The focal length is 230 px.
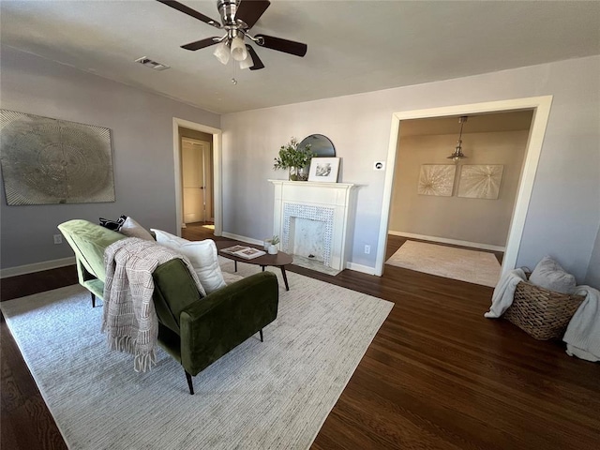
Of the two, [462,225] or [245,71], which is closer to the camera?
[245,71]

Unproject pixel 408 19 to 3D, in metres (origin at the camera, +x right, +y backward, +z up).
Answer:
(0.81, -1.74, 1.53)

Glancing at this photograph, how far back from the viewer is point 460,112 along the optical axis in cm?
267

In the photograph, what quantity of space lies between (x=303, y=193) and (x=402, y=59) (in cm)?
203

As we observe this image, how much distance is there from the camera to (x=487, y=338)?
2.05 m

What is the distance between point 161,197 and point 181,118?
1408mm

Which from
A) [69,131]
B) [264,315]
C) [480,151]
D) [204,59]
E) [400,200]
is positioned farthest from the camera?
[400,200]

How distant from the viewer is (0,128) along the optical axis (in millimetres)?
2506

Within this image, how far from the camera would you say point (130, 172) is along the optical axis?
356cm

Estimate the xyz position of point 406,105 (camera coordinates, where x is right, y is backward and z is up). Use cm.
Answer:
(135, -297, 152)

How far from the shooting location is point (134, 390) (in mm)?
1409

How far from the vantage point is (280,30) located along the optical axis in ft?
6.45

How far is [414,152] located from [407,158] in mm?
221

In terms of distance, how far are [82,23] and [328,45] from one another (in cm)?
211

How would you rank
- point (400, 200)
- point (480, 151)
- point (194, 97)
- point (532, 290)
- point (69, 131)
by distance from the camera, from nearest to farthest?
point (532, 290) < point (69, 131) < point (194, 97) < point (480, 151) < point (400, 200)

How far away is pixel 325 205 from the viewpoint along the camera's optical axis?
3.49 metres

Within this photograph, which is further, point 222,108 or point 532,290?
point 222,108

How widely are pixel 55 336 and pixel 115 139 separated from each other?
269 centimetres

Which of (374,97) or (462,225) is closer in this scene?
(374,97)

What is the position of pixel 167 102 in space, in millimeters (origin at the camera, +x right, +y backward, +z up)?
(-2168, -3824, 1999)

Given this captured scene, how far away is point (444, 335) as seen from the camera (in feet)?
6.84

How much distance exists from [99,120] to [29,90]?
637 millimetres

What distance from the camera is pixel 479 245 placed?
5238 millimetres
